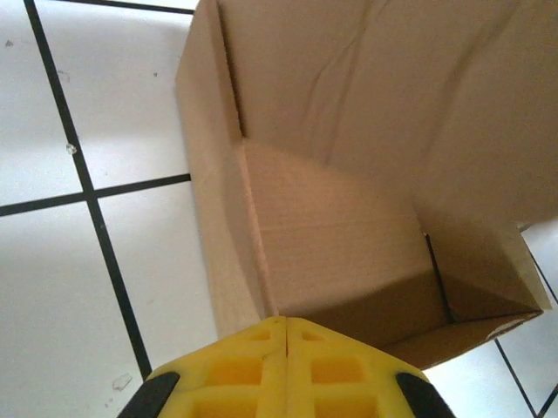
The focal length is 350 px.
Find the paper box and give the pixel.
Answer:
[349,245]

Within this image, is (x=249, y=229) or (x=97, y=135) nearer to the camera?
(x=249, y=229)

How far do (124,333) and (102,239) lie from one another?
0.036 metres

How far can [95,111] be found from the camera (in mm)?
148

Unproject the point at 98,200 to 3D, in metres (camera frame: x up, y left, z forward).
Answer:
(0.004, 0.071, 0.136)

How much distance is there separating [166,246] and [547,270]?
1.018 ft

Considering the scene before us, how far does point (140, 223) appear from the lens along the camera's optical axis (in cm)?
14.1

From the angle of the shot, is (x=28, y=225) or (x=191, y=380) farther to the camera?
(x=28, y=225)

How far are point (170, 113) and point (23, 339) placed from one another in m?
0.109

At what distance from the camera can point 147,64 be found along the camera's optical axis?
0.170 m

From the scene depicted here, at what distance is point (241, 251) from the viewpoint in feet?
0.372

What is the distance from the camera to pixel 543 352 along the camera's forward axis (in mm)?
241

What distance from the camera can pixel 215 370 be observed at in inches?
2.73

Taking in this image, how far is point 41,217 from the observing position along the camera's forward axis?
0.125 meters

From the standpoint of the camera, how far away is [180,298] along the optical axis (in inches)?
5.42

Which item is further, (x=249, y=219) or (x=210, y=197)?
(x=210, y=197)

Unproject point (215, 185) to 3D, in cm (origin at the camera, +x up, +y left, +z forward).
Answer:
(1.0, 2.3, 13.1)

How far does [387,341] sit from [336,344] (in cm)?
11.4
